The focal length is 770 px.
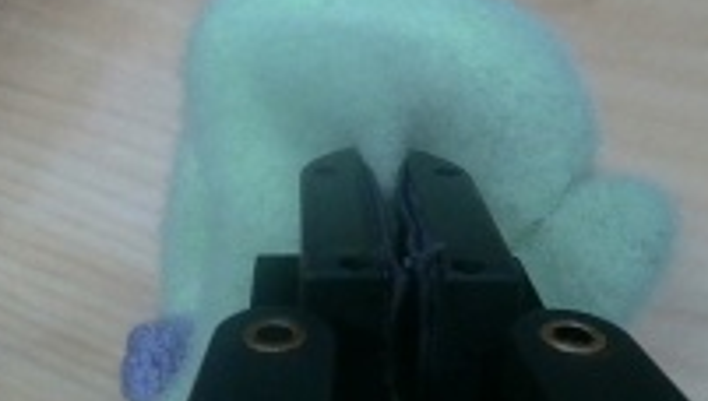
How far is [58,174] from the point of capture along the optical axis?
232mm

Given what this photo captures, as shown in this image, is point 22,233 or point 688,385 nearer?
point 688,385

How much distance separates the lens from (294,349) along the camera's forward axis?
6.7cm

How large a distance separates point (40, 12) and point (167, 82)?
60 millimetres

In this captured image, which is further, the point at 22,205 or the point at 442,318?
the point at 22,205

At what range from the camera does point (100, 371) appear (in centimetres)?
20.3

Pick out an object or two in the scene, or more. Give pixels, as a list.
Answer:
- glove (385, 96)

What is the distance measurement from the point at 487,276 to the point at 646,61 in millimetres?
189

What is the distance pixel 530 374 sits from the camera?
6.6cm

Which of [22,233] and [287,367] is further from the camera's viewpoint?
[22,233]

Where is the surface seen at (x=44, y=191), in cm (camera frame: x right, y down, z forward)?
(-9.5, -0.3, 22.9)

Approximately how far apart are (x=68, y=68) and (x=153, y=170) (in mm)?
53

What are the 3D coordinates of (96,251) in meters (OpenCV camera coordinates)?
(-0.075, 0.015, 0.219)

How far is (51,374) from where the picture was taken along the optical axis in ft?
0.665

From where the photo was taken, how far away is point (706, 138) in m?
0.227

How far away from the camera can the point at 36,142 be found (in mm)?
238

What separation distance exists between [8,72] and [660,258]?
0.211 metres

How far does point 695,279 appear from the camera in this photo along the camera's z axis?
0.679ft
